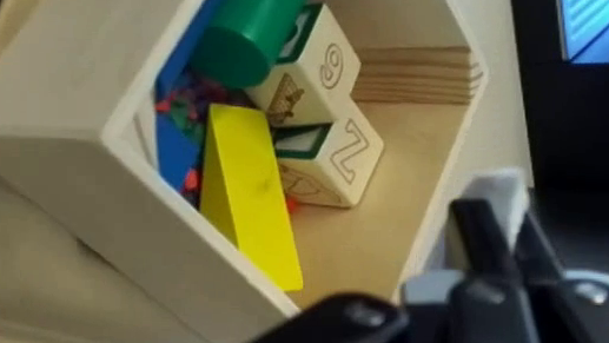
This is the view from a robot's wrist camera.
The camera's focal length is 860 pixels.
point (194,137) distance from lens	0.28 meters
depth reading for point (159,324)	0.29 meters
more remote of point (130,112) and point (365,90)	Point (365,90)
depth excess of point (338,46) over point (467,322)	0.19 meters
